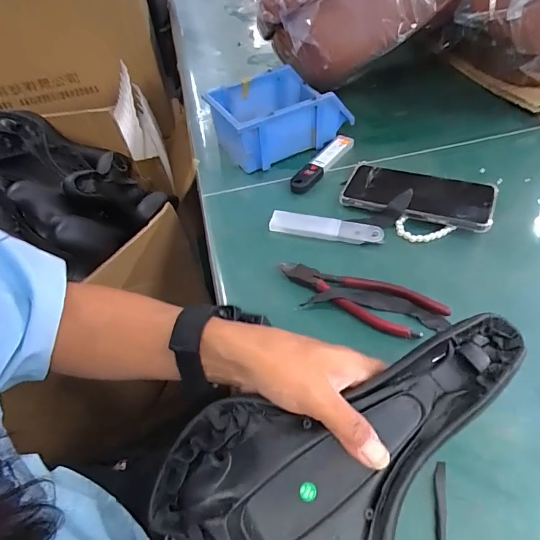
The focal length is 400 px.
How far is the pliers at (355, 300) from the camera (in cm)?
40.0
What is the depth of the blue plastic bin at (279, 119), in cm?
57.1
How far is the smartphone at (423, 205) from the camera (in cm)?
48.2
